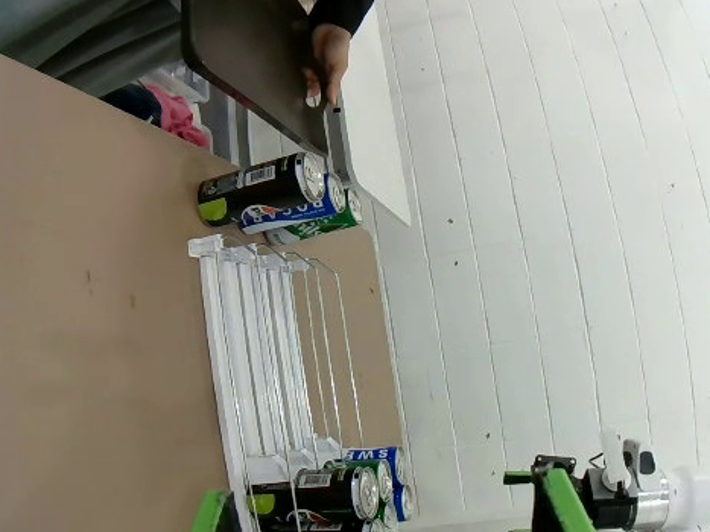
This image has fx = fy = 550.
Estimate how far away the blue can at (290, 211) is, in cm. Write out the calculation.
Physical span ≈ 13.2 cm
Edges: (244, 231), (342, 189)
Apparent span = √((342 − 244)² + (231 − 189)²) = 107 px
Distance = focal length × physical span ÷ apparent span = 550 × 13.2 ÷ 107 = 67.9 cm
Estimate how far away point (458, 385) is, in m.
2.136
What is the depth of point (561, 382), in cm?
204.3
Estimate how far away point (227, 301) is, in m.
0.602
